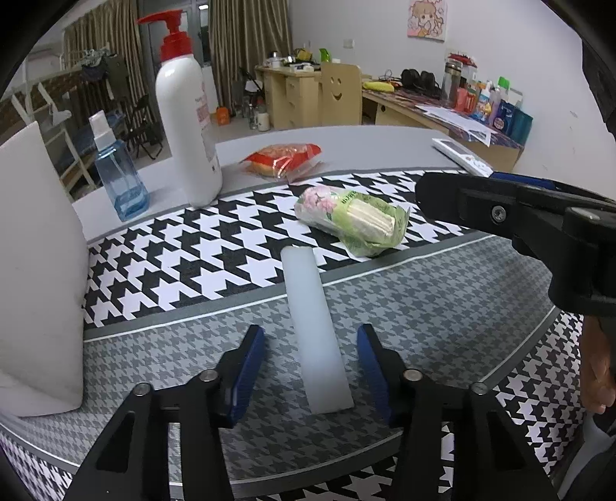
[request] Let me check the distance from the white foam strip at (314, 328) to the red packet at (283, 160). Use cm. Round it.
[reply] 17cm
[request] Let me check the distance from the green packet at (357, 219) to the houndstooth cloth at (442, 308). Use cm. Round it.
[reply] 8cm
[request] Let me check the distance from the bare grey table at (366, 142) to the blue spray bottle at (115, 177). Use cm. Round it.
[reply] 33cm
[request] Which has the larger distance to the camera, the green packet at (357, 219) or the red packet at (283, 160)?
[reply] the red packet
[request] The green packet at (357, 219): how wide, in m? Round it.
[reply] 0.04m
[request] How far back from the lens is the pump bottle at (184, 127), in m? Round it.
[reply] 0.14m
